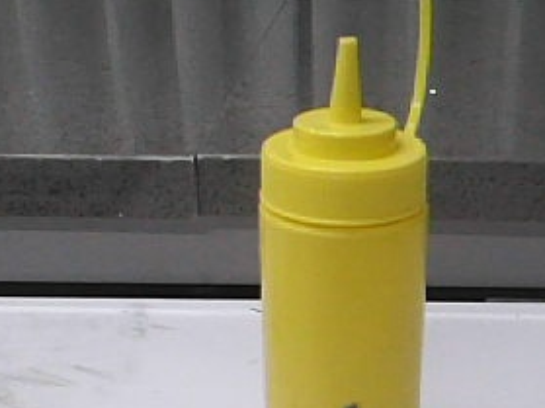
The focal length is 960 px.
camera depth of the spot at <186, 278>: 24 inches
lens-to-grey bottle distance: not in this picture
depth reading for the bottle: 13 inches
